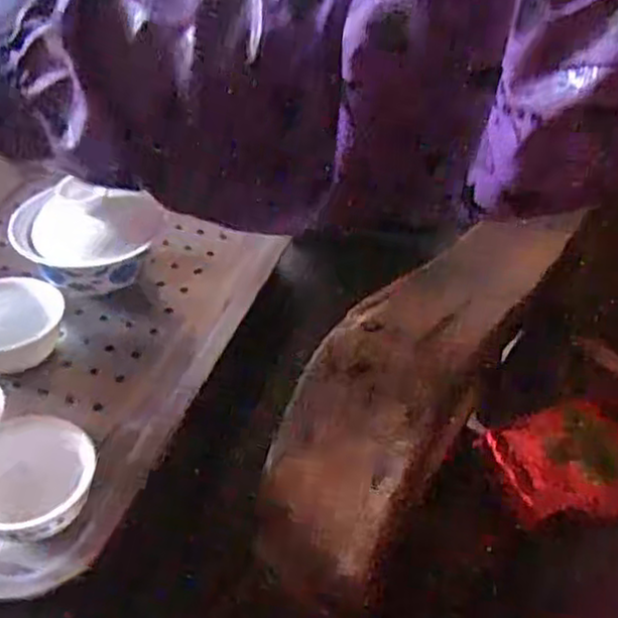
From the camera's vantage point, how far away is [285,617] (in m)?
0.378

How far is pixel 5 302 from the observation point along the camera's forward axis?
43.2cm

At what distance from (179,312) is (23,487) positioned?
17.5 cm

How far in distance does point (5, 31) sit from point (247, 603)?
284mm

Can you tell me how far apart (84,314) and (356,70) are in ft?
0.870

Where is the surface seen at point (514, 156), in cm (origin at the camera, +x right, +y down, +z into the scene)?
(6.8, -5.0, 24.7)

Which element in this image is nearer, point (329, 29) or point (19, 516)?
point (329, 29)

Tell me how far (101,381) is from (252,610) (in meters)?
0.148

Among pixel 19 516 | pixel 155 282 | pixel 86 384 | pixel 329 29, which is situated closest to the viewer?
pixel 329 29

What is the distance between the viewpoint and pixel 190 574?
37.9cm

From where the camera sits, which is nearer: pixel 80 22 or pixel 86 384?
pixel 80 22

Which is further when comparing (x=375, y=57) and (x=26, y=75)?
(x=26, y=75)

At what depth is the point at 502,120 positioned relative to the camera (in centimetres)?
24.3

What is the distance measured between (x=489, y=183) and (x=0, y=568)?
0.832 ft

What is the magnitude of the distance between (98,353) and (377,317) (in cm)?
16.5

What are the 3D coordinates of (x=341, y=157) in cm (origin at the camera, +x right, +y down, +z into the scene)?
(1.3, -6.0, 29.9)

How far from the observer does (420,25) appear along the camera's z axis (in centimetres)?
24.7

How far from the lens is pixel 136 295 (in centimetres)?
47.0

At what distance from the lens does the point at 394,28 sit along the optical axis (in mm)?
250

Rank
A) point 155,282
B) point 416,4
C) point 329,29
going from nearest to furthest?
point 416,4 → point 329,29 → point 155,282

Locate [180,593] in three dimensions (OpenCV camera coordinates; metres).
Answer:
(-0.063, 0.141, 0.373)

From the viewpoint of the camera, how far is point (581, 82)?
8.75 inches

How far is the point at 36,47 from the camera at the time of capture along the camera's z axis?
28.8cm
